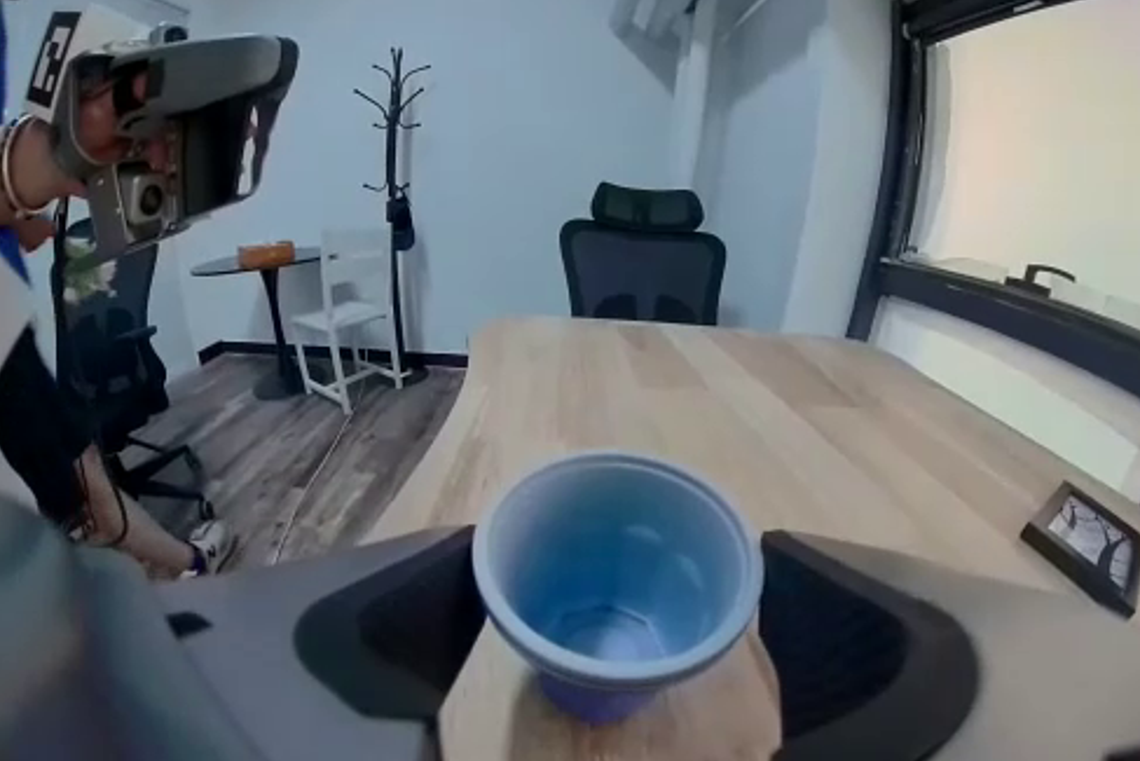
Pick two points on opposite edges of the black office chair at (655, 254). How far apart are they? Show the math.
Physical size: about 52.8 cm
Endpoints: (561, 248), (725, 259)
Size in the image = sqrt((725 - 561)^2 + (259 - 248)^2) = 164 px
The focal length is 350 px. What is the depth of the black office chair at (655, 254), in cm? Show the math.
Depth = focal length * physical size / size in the image = 350 * 52.8 / 164 = 112.7 cm
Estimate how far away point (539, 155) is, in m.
1.717
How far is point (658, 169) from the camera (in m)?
1.824
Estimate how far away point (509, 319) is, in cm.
57.9
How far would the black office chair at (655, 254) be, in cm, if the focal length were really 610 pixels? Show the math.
Depth = focal length * physical size / size in the image = 610 * 52.8 / 164 = 196.4 cm
